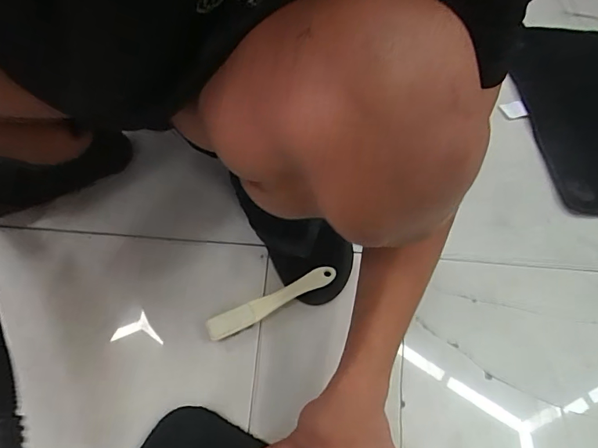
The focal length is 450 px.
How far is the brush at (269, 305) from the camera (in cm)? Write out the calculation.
Opposite edges: (208, 333), (336, 273)
Physical size parallel to the image plane ≈ 17.3 cm
Apparent size = √((336 − 208)² + (333 − 273)²) = 141 px
Depth = focal length × physical size ÷ apparent size = 450 × 17.3 ÷ 141 = 55.2 cm
